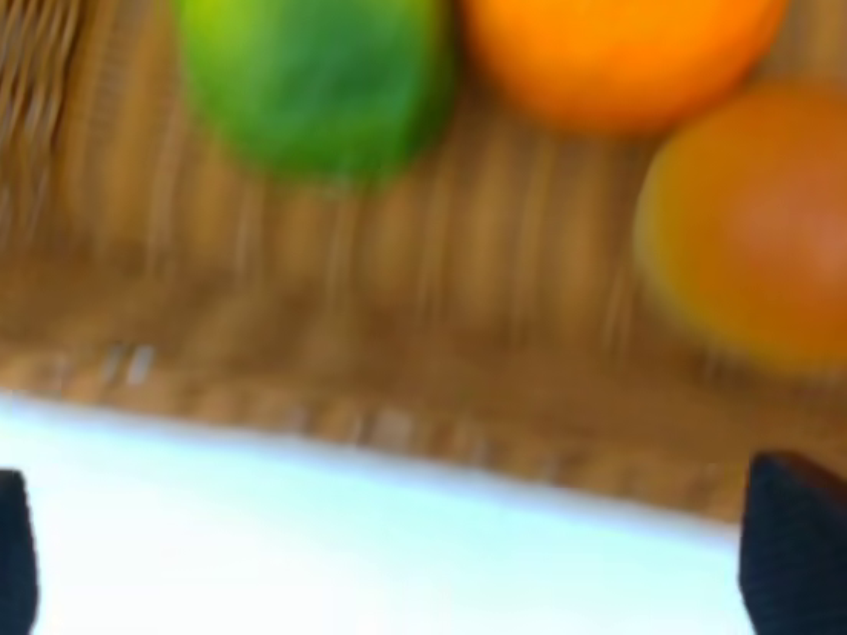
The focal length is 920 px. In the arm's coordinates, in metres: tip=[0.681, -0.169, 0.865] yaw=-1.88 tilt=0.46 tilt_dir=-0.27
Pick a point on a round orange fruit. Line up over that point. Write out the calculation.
Round orange fruit: at (743, 201)
Spot straight below the gripper: (377, 414)
Gap right in the image: about 0.082 m
Gap up in the image: about 0.052 m
Image right, in the arm's axes = (cos(yaw), sin(yaw)) = (cos(-1.88), sin(-1.88)) = (-0.304, -0.953)
Image up, in the arm's axes = (-sin(yaw), cos(yaw)) = (0.953, -0.304)
Move = gap right * image right + gap up * image up = 0.082 * (-0.304, -0.953) + 0.052 * (0.953, -0.304) = (0.025, -0.094) m
Goal = tip + move = (0.681, -0.169) + (0.025, -0.094) = (0.706, -0.263) m
Distance to move = sqrt(0.025^2 + (-0.094)^2) = 0.097 m
Lined up before the move (within 0.02 m)? 0.097 >= 0.02, so no
